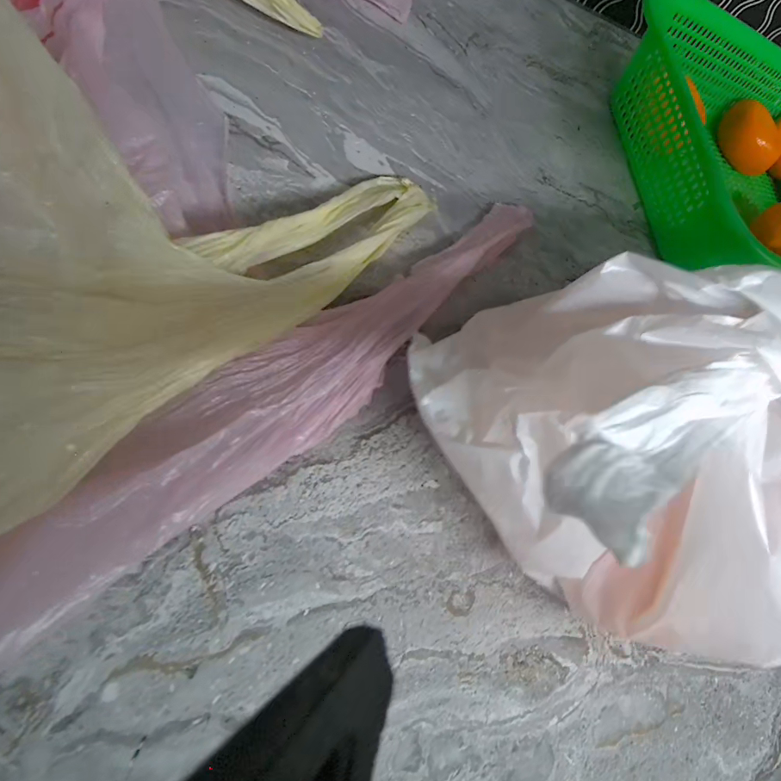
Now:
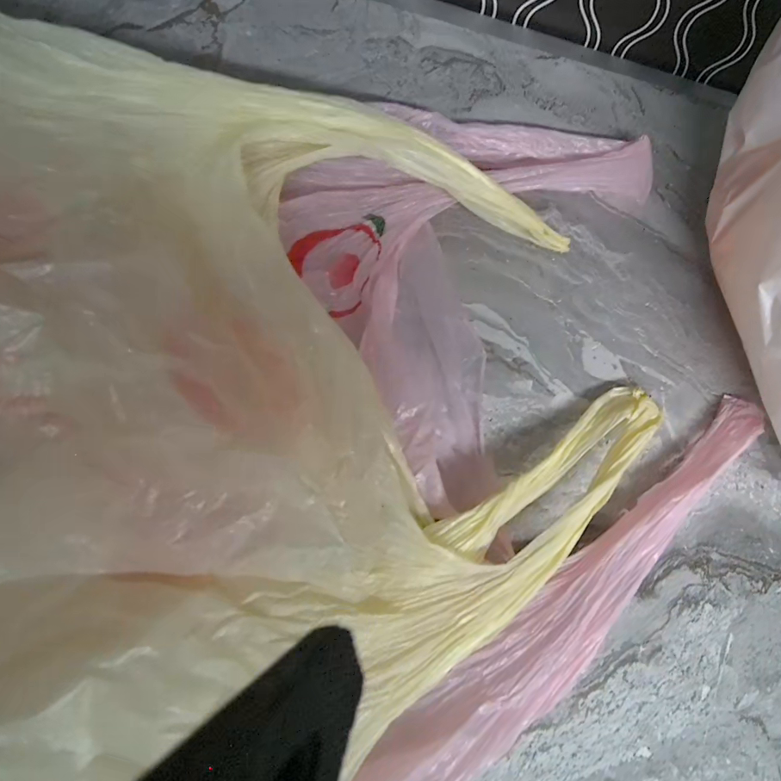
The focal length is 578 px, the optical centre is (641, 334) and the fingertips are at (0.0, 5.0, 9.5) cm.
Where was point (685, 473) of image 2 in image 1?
[460, 247]
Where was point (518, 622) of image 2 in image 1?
[284, 351]
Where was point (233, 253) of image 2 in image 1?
out of view
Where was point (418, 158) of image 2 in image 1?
out of view
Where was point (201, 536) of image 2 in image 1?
out of view
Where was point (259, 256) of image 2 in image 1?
out of view
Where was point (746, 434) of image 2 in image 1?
[517, 232]
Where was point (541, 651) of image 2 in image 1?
[314, 370]
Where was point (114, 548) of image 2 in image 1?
out of view
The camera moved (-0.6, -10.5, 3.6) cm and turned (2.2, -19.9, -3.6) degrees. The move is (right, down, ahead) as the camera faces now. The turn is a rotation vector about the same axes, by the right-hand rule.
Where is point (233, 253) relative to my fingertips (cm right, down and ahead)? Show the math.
Same point in image 1: out of view, so can't triangulate
Depth by eye ≈ 22.0 cm
Right of the camera ≈ -15.5 cm
Down from the camera ≈ -2.9 cm
Offset = (right, down, depth) − fingertips = (-15.5, -2.9, 22.0) − (0.0, 5.0, 9.5) = (-15.5, -7.9, 12.5) cm
If I closed now, would that point be between the fingertips? no
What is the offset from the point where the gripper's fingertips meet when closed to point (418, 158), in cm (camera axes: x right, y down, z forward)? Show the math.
Same point in image 1: out of view, so can't triangulate
Depth by eye ≈ 26.7 cm
Right of the camera ≈ -10.3 cm
Down from the camera ≈ -7.6 cm
Offset = (right, down, depth) − fingertips = (-10.3, -7.6, 26.7) − (0.0, 5.0, 9.5) = (-10.3, -12.6, 17.2) cm
If I closed now, would that point be between the fingertips? no
